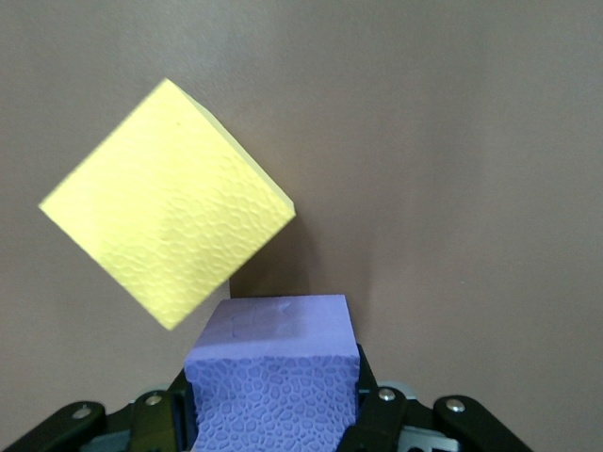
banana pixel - no banana in this image
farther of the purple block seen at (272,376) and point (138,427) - the purple block seen at (272,376)
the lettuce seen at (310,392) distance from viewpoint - not visible
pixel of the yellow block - (165,226)
